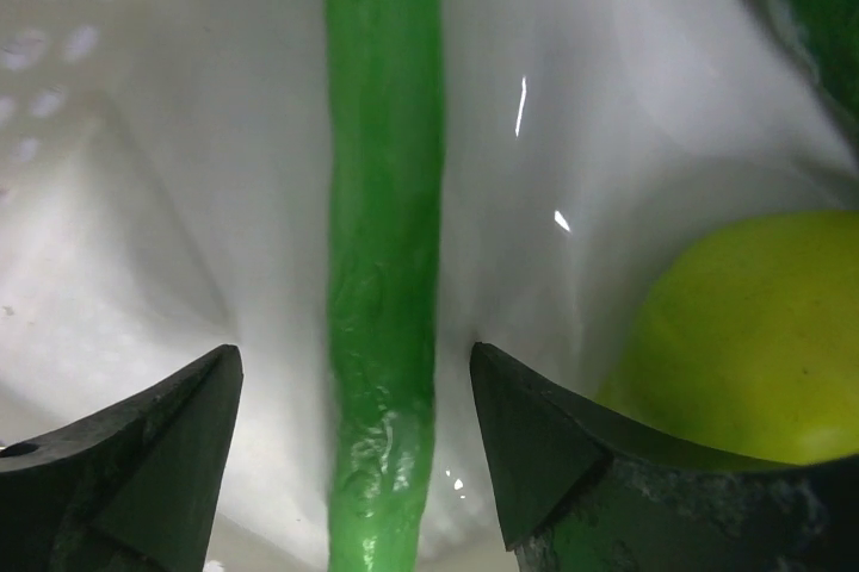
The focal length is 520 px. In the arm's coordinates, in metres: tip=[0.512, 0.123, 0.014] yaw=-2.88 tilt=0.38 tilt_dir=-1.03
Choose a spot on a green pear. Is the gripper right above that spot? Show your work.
Green pear: pixel (734, 375)
Spot straight below the gripper: (355, 355)
Error right in the picture ≈ 0.073 m
Error up in the picture ≈ 0.031 m, after correcting for the viewing angle (in raw pixels, the point is below the landing spot)
Picture right, in the arm's axes = (cos(yaw), sin(yaw)) = (cos(-2.88), sin(-2.88)) = (-0.966, -0.259)
Picture up, in the arm's axes = (-sin(yaw), cos(yaw)) = (0.259, -0.966)
Move = error right × picture right + error up × picture up = 0.073 × (-0.966, -0.259) + 0.031 × (0.259, -0.966) = (-0.062, -0.049) m
Goal = tip + move = (0.512, 0.123) + (-0.062, -0.049) = (0.450, 0.074) m
Distance to move = √((-0.062)² + (-0.049)²) = 0.079 m
Lined up (within 0.02 m)? 0.079 ≥ 0.02, so no
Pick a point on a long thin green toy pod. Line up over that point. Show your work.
Long thin green toy pod: pixel (385, 88)
Spot straight below the gripper: (355, 355)
Error right in the picture ≈ 0.008 m
Error up in the picture ≈ 0.075 m
Picture right, in the arm's axes = (cos(yaw), sin(yaw)) = (cos(-2.88), sin(-2.88)) = (-0.966, -0.259)
Picture up, in the arm's axes = (-sin(yaw), cos(yaw)) = (0.259, -0.966)
Move = error right × picture right + error up × picture up = 0.008 × (-0.966, -0.259) + 0.075 × (0.259, -0.966) = (0.012, -0.075) m
Goal = tip + move = (0.512, 0.123) + (0.012, -0.075) = (0.524, 0.048) m
Distance to move = √(0.012² + (-0.075)²) = 0.076 m
Lined up before moving (within 0.02 m)? 0.076 ≥ 0.02, so no
